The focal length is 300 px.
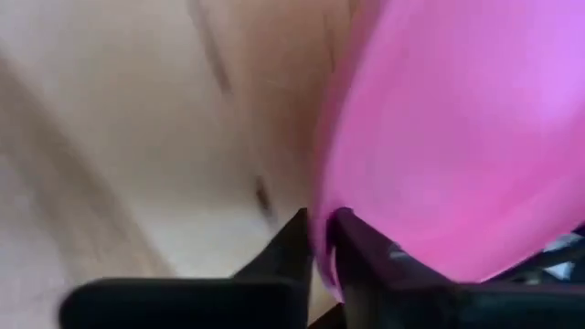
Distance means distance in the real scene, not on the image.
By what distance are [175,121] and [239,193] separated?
34 mm

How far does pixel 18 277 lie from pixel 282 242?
7.2 cm

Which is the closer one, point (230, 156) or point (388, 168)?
point (230, 156)

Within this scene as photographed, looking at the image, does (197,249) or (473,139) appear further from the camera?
(473,139)

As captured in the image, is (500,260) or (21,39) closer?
(21,39)

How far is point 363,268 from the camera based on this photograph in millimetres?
72

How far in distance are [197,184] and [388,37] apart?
74 mm

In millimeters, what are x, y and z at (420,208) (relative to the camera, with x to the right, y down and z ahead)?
(60, 20, 141)

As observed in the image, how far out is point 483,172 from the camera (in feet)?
0.496

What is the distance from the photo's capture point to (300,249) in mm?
70

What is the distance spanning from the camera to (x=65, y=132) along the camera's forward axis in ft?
0.238

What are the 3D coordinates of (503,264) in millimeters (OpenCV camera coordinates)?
(128, 60, 178)

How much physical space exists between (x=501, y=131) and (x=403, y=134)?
0.063 metres

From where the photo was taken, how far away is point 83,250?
0.086 meters

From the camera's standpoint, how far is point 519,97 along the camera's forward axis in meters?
0.136

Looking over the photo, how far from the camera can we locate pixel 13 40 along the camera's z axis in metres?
0.061

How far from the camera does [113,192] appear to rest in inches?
3.29

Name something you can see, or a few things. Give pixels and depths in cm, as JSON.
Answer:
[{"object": "desk", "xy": [138, 137], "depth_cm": 8.1}, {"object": "pink plate", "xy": [457, 129], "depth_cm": 12.9}]
